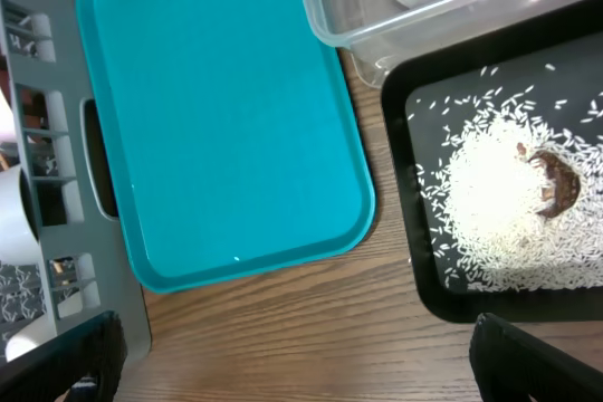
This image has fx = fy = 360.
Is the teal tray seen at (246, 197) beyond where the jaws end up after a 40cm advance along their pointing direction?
No.

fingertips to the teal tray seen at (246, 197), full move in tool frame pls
Left 0.05m / down 0.08m / forward 0.26m.

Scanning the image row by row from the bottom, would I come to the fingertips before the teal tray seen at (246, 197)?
Yes.

